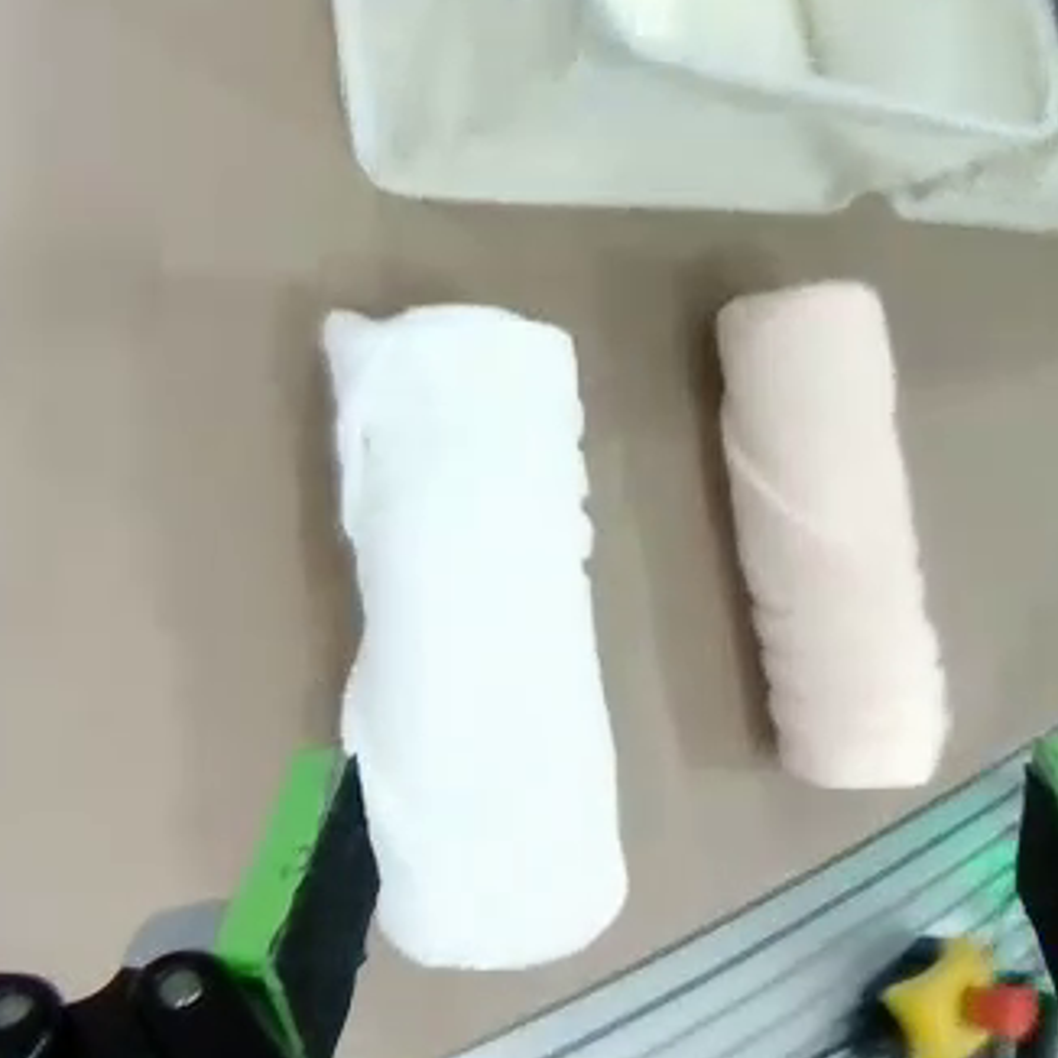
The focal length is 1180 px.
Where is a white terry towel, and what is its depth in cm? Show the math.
Location: (475, 718)
Edges: (437, 310), (499, 969)
Span in pixels = sqrt((499 - 437)^2 + (969 - 310)^2) = 662 px
True span ≈ 20.2 cm
Depth = focal length * true span / span in pixels = 1180 * 20.2 / 662 = 36.0 cm
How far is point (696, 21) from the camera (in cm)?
52.3
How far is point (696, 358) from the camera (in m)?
0.505
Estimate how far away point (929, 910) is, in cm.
81.7
